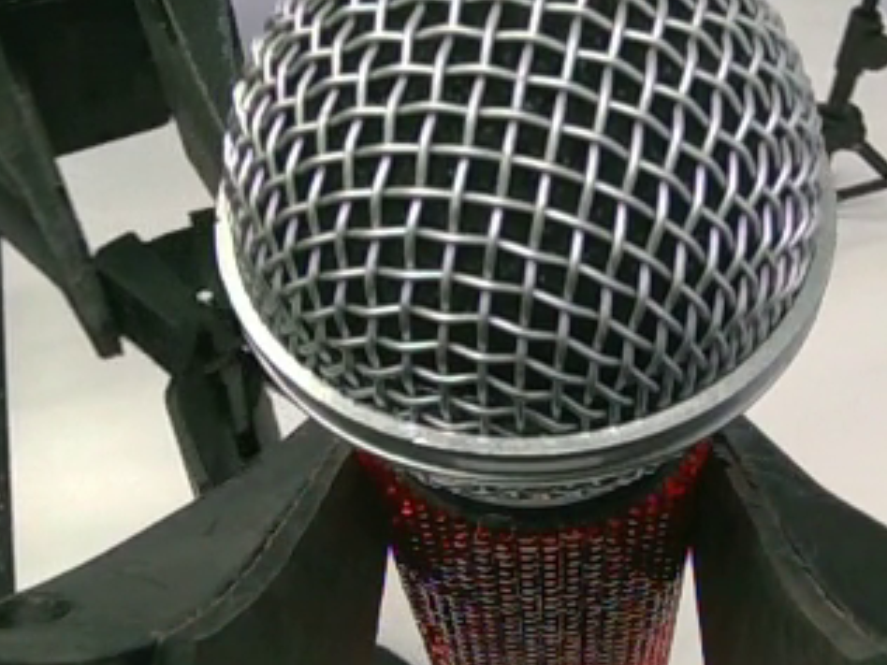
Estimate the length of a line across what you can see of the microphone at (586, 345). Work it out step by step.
Actual span: about 4.2 cm
Edges: (360, 455), (831, 228)
Span in the image = sqrt((831 - 360)^2 + (455 - 228)^2) = 523 px
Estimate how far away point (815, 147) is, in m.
0.091
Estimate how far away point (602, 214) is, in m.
0.077
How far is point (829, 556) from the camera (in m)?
0.090
